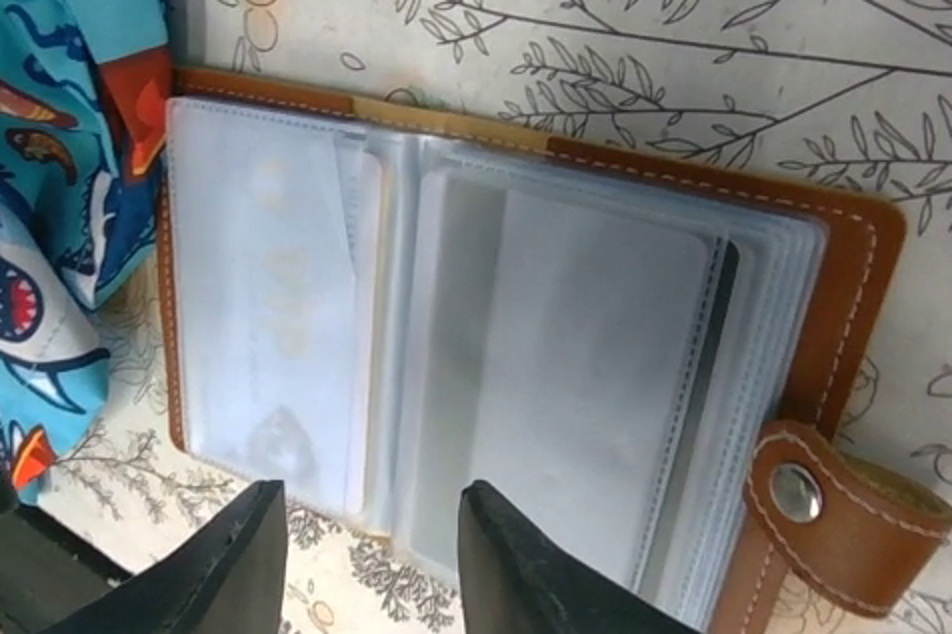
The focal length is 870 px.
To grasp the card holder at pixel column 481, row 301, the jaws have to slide right.
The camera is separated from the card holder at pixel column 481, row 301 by 16.4 cm.
